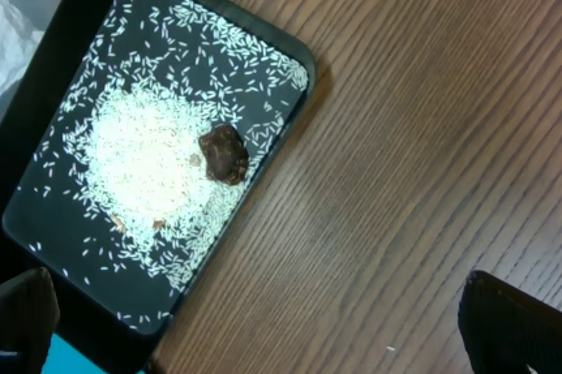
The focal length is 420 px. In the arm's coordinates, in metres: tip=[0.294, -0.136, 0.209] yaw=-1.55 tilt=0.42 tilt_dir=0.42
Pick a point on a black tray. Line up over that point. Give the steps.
Black tray: at (119, 347)
Spot straight below the gripper: (309, 172)
Gap right in the picture ≈ -0.145 m
Gap up in the picture ≈ -0.138 m
Picture right, in the arm's axes = (cos(yaw), sin(yaw)) = (cos(-1.55), sin(-1.55)) = (0.021, -1.000)
Picture up, in the arm's axes = (-sin(yaw), cos(yaw)) = (1.000, 0.021)
Move = gap right × picture right + gap up × picture up = -0.145 × (0.021, -1.000) + (-0.138) × (1.000, 0.021) = (-0.141, 0.142) m
New position = tip + move = (0.294, -0.136) + (-0.141, 0.142) = (0.153, 0.006) m
Distance to move = √((-0.141)² + 0.142²) = 0.200 m
Lined up before moving (within 0.02 m)? 0.200 ≥ 0.02, so no
